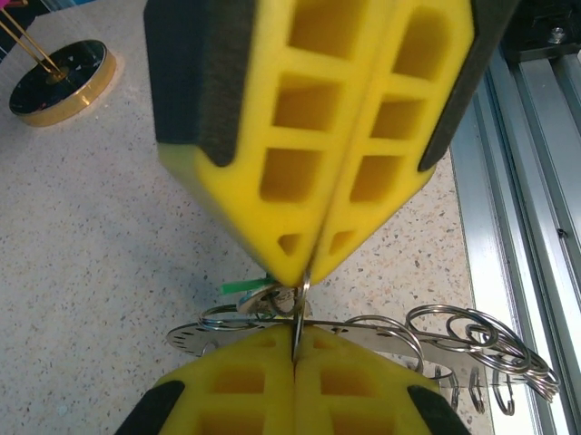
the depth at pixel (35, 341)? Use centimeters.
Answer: Roughly 29.2 cm.
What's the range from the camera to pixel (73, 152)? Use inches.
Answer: Roughly 16.4 in.
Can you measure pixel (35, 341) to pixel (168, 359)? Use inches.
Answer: Roughly 5.2 in.
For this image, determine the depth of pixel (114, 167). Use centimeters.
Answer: Roughly 38.0 cm.
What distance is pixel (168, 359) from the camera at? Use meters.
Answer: Roughly 0.252 m.
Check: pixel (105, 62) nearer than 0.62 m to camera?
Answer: Yes.
